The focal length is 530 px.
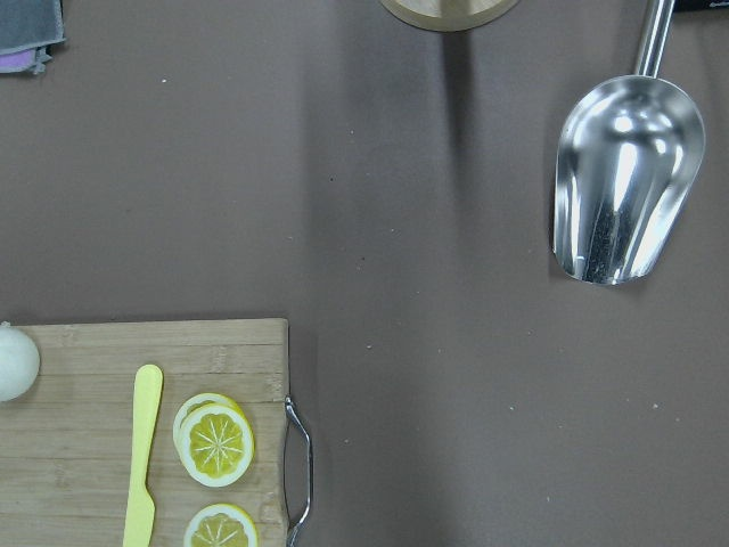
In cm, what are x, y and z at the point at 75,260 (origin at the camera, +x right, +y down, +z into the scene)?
(-25.8, -1.0, 46.8)

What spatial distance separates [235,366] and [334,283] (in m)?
0.103

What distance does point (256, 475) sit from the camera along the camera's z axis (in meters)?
0.403

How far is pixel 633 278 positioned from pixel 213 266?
13.05 inches

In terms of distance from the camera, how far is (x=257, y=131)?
0.459 metres

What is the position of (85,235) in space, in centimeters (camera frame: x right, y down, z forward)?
(-25.0, -3.3, 47.0)

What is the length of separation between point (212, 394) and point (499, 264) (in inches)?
9.71

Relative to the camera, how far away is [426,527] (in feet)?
1.306

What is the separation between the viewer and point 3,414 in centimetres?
44.0

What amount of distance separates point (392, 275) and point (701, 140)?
0.790ft

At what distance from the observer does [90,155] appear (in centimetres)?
47.9

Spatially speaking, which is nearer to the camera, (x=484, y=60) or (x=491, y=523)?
(x=491, y=523)

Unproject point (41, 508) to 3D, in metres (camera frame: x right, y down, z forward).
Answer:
(-0.263, 0.192, 0.425)

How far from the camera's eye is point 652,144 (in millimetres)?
377

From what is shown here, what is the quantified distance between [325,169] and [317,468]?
24.4 cm

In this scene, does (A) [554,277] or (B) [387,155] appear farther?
(B) [387,155]

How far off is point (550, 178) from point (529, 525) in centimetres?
26.5

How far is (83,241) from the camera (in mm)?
470

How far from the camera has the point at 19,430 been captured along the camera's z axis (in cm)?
43.6

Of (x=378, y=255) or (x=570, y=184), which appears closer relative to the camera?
(x=570, y=184)

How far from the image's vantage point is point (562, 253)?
39.2 centimetres
